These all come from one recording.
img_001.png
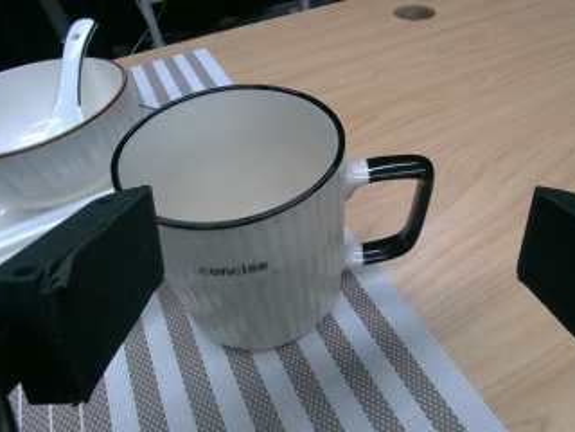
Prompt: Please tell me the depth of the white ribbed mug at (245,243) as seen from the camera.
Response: 14.1 centimetres

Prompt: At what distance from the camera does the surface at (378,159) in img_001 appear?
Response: 17.1 centimetres

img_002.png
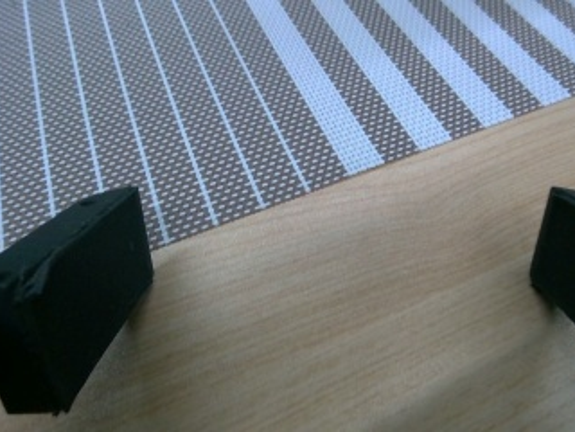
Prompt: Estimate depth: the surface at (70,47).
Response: 14.1 centimetres

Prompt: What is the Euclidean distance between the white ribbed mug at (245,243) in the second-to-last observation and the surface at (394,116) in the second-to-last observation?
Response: 22.9 centimetres

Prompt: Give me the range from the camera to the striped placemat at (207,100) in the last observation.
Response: 12.6 centimetres

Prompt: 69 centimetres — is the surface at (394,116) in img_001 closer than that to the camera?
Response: yep

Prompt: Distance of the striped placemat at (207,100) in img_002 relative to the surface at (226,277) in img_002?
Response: 6.0 centimetres

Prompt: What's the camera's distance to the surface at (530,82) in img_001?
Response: 33.4 centimetres

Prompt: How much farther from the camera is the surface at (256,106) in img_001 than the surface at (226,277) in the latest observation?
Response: 8.0 centimetres

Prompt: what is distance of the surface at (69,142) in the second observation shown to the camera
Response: 12.0 centimetres

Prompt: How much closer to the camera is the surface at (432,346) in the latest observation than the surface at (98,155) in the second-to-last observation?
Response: 14.6 centimetres

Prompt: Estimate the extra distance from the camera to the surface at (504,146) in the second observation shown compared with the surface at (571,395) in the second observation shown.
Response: 3.2 centimetres

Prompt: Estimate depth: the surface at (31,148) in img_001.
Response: 21.1 centimetres

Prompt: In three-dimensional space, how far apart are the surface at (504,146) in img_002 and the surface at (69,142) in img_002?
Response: 13.0 centimetres

